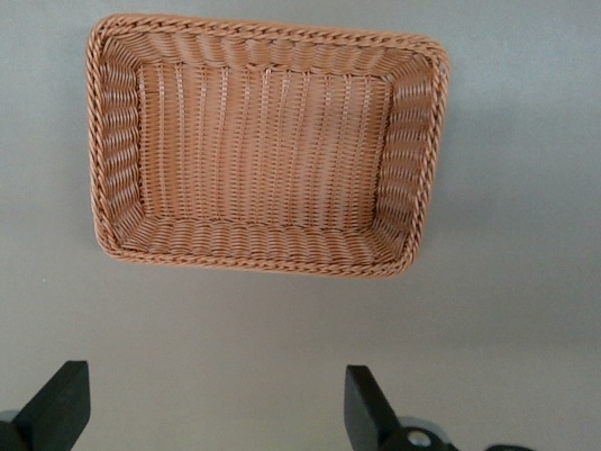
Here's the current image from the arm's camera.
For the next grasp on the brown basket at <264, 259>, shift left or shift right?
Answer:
right
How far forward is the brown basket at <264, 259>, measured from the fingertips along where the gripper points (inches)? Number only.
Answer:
12.3
